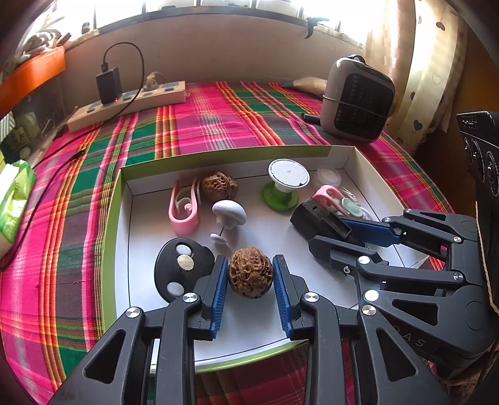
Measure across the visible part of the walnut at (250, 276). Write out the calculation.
Physical size ~ 3.0 cm
Endpoints: (250, 246), (250, 298)
Size in the image = 298 - 246 = 52 px
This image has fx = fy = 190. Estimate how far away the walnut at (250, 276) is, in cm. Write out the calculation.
Distance = focal length * physical size / size in the image = 190 * 3.0 / 52 = 11.0 cm
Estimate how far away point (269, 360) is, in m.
0.094
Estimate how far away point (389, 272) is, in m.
0.078
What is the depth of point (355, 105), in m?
0.216
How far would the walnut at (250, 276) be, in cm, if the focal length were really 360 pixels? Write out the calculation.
Distance = focal length * physical size / size in the image = 360 * 3.0 / 52 = 20.8 cm
